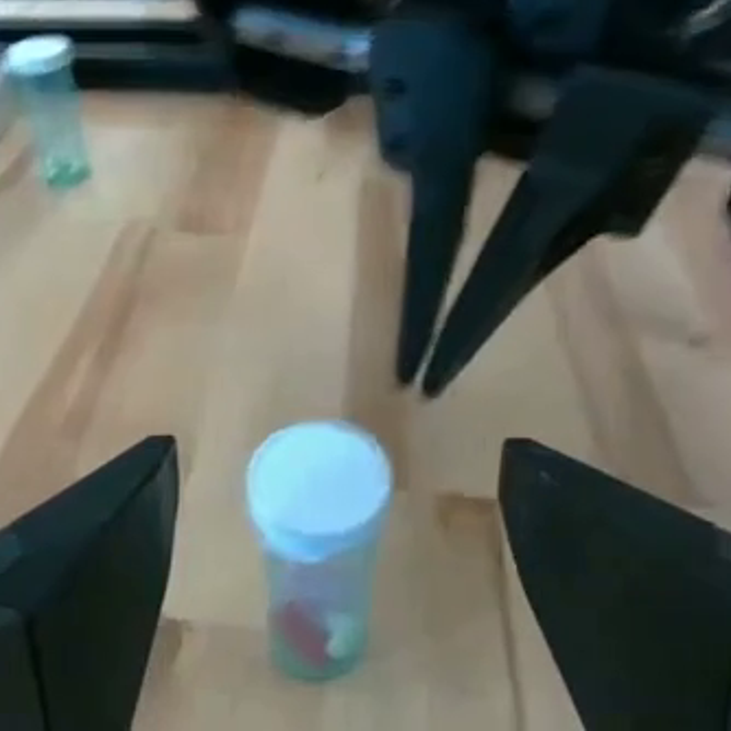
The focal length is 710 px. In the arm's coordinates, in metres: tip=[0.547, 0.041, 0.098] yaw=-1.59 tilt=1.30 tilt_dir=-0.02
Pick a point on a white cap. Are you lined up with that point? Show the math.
White cap: at (318, 471)
Going straight down, the gripper lands at: (339, 545)
Offset right in the image ≈ -0.002 m
Offset up in the image ≈ 0.015 m
Image right, in the arm's axes = (cos(yaw), sin(yaw)) = (cos(-1.59), sin(-1.59)) = (-0.019, -1.000)
Image up, in the arm's axes = (-sin(yaw), cos(yaw)) = (1.000, -0.019)
Move = offset right * image right + offset up * image up = -0.002 * (-0.019, -1.000) + 0.015 * (1.000, -0.019) = (0.015, 0.002) m
New position = tip + move = (0.547, 0.041) + (0.015, 0.002) = (0.562, 0.043) m
Length of the move = sqrt(0.015^2 + 0.002^2) = 0.015 m
Lined up (within 0.02 m)? 0.015 < 0.02, so yes
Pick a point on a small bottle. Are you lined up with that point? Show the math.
Small bottle: at (40, 55)
Going straight down, the gripper lands at: (339, 545)
Offset right in the image ≈ -0.113 m
Offset up in the image ≈ 0.243 m
Image right, in the arm's axes = (cos(yaw), sin(yaw)) = (cos(-1.59), sin(-1.59)) = (-0.019, -1.000)
Image up, in the arm's axes = (-sin(yaw), cos(yaw)) = (1.000, -0.019)
Move = offset right * image right + offset up * image up = -0.113 * (-0.019, -1.000) + 0.243 * (1.000, -0.019) = (0.245, 0.108) m
New position = tip + move = (0.547, 0.041) + (0.245, 0.108) = (0.792, 0.149) m
Length of the move = sqrt(0.245^2 + 0.108^2) = 0.268 m
Lined up (within 0.02 m)? 0.268 >= 0.02, so no
